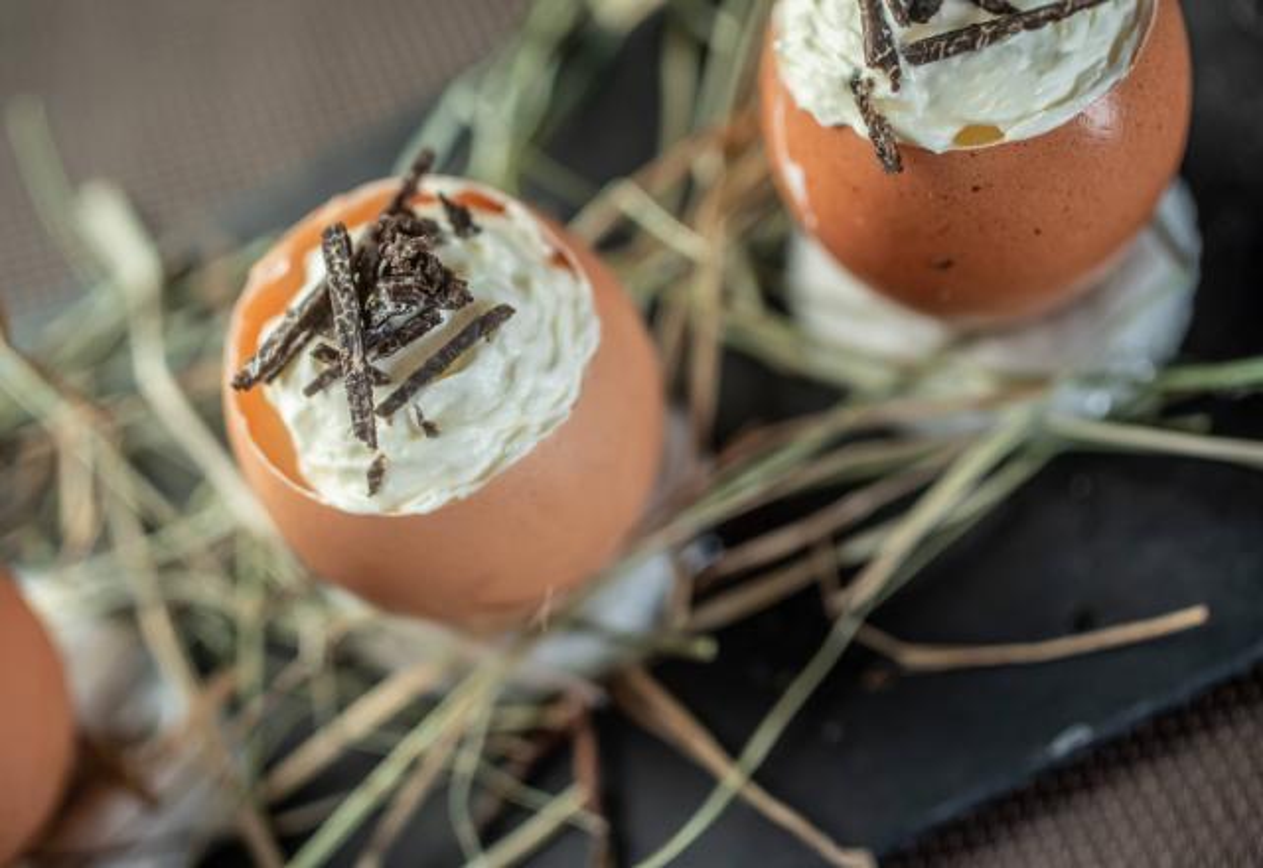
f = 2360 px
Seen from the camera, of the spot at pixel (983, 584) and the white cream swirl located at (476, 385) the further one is the spot at pixel (983, 584).
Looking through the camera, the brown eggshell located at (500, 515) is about 23.5 centimetres away.
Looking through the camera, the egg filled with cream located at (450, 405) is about 22.8 centimetres away.
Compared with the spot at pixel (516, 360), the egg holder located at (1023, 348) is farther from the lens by 4.0 centimetres.
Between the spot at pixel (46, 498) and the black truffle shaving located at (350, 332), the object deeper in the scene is the spot at pixel (46, 498).
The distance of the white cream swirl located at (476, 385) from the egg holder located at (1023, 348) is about 7.3 centimetres.
